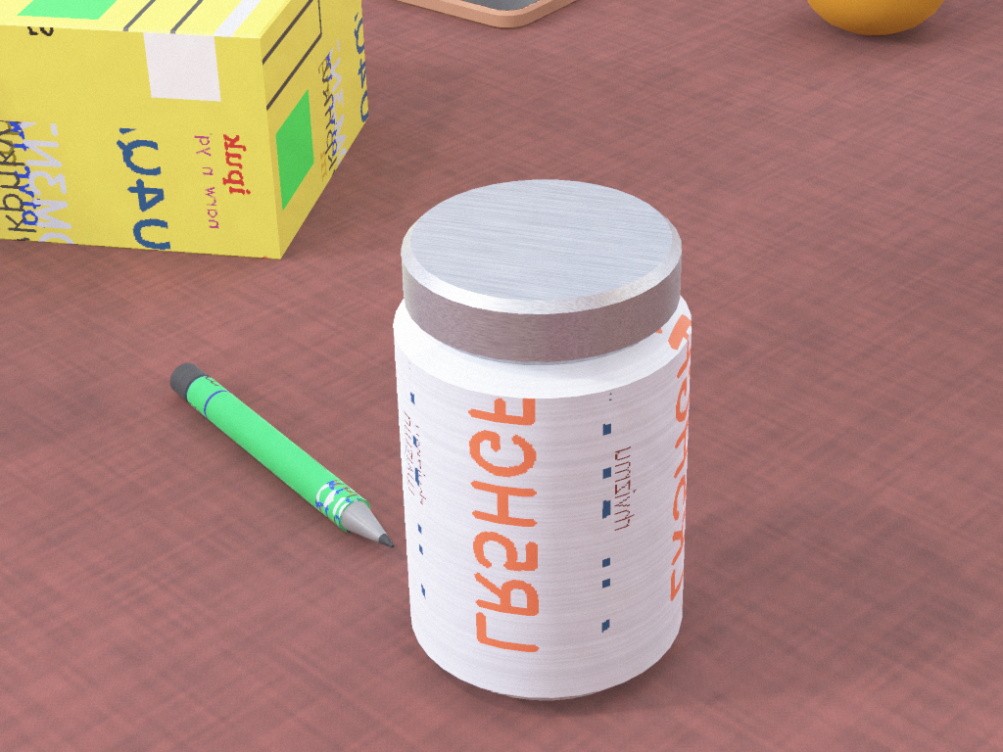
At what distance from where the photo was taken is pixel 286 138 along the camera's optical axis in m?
0.61

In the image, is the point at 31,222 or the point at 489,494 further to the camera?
the point at 31,222

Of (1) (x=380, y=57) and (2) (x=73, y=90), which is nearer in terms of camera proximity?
(2) (x=73, y=90)

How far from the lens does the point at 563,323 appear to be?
38.1 centimetres

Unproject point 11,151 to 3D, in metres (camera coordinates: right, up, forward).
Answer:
(-0.157, 0.072, 0.618)

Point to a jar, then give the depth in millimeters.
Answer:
(544, 436), 392 millimeters

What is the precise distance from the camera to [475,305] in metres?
0.38

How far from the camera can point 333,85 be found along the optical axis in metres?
0.66

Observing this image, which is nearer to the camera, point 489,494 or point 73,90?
point 489,494

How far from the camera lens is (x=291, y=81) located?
61.5cm

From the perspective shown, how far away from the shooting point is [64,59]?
59.7 centimetres

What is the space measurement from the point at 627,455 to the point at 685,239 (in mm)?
237

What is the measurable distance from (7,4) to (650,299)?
1.000 feet

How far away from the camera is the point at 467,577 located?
0.42m

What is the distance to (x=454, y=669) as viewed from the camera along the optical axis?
1.423ft

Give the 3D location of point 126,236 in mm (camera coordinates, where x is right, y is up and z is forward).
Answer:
(-122, 45, 627)

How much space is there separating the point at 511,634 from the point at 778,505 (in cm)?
10.7

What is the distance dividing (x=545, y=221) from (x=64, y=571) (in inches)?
6.34
